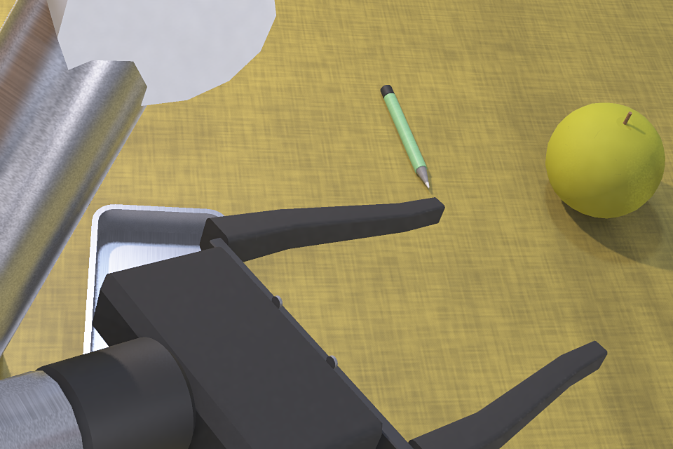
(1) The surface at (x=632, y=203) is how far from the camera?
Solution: It's about 77.1 cm away.
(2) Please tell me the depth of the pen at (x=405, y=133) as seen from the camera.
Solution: 81.6 cm, roughly.
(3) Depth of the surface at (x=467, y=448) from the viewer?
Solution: Roughly 39.2 cm.
